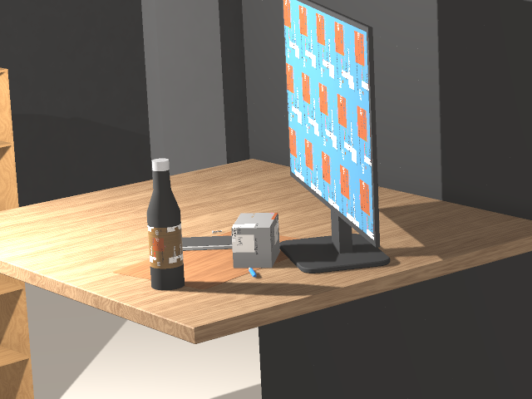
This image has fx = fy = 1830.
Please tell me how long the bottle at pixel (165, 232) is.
0.8 feet

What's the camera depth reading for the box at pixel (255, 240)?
11.0 feet

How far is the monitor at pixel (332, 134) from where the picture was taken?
10.9 feet

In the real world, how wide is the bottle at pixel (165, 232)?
0.2 feet

